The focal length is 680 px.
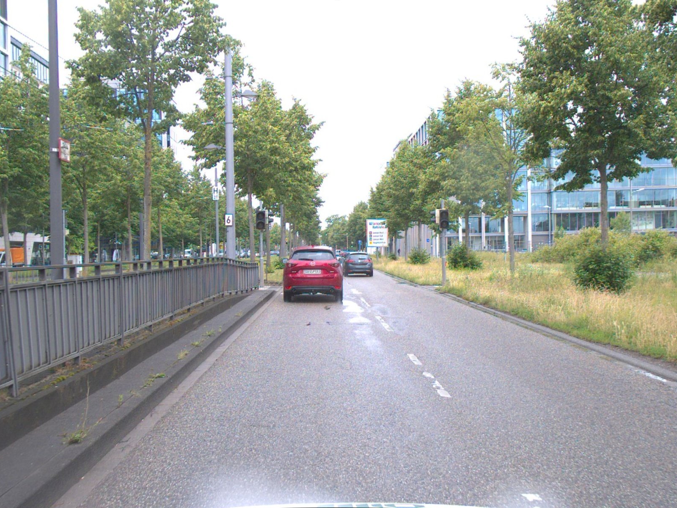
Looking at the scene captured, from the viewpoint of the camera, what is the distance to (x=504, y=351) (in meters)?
10.7

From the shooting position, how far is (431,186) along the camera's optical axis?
40.8 metres

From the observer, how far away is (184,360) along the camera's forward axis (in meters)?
8.78

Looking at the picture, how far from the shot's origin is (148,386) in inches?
274

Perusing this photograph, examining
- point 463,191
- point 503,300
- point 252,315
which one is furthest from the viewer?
point 463,191

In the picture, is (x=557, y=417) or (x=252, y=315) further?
(x=252, y=315)

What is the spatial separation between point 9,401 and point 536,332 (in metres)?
10.1

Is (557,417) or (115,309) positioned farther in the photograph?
(115,309)

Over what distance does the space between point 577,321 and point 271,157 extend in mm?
18373

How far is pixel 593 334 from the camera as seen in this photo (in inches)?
465

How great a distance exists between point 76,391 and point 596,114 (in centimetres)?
1874

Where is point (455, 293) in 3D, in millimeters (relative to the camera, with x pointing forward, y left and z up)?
(23149, -3938, -1270)

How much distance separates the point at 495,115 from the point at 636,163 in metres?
12.6

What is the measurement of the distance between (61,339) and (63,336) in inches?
2.6

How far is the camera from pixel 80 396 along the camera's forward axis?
625 cm

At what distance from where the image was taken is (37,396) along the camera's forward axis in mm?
5280

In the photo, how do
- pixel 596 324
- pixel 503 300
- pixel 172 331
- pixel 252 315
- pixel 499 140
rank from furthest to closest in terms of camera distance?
pixel 499 140, pixel 503 300, pixel 252 315, pixel 596 324, pixel 172 331

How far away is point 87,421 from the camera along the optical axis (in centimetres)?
545

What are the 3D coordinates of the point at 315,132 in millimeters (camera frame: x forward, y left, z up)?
(32015, 1087, 5435)

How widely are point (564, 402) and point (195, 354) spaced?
4.77 m

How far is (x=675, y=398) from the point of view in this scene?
7.40 metres

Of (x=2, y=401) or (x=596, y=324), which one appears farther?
(x=596, y=324)

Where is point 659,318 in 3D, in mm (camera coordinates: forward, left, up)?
(12319, -5769, -1115)
